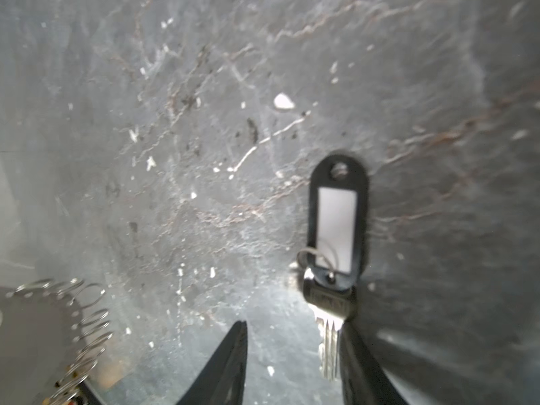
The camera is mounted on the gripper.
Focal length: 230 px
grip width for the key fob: 2.3 centimetres
